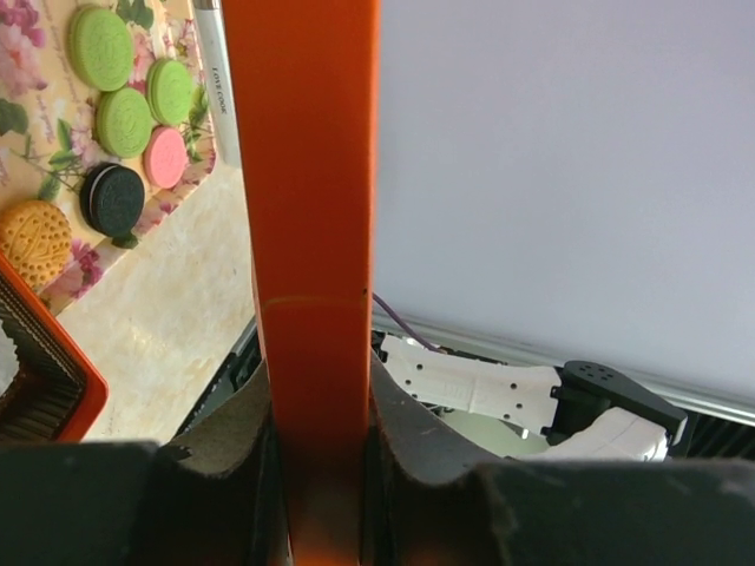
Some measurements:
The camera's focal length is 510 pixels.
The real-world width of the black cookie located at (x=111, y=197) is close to 4.3 centimeters.
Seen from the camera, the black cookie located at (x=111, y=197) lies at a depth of 32.1 centimeters.
